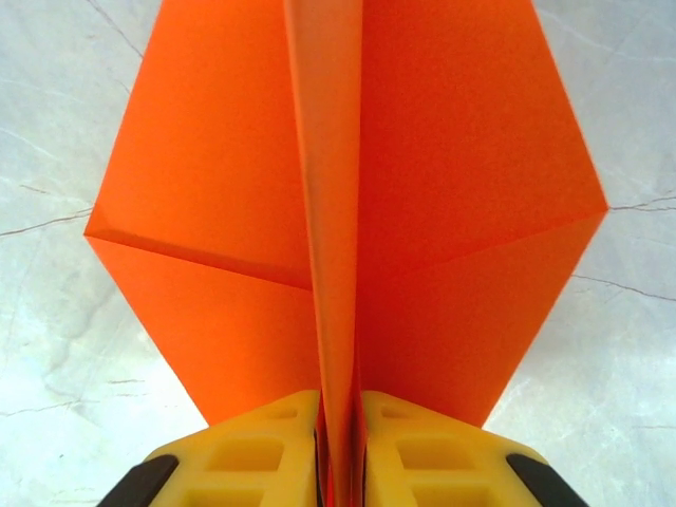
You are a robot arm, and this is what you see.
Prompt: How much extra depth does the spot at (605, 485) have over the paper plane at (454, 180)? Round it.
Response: around 3 cm

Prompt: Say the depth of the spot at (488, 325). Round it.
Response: around 9 cm

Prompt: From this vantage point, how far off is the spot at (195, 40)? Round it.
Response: around 8 cm

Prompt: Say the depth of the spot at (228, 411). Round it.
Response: around 10 cm

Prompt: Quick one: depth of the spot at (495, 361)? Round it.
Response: around 9 cm

